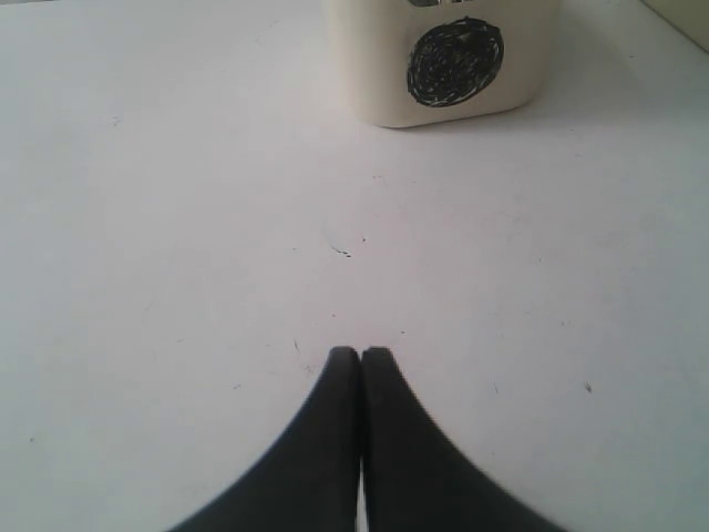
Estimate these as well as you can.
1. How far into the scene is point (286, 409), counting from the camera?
Around 24 cm.
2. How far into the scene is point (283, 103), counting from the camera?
Around 46 cm.
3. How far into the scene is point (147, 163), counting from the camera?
Around 40 cm.
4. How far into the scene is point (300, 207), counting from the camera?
Around 35 cm.
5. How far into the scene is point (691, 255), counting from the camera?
Around 30 cm.
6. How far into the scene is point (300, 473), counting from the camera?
Around 7 cm.
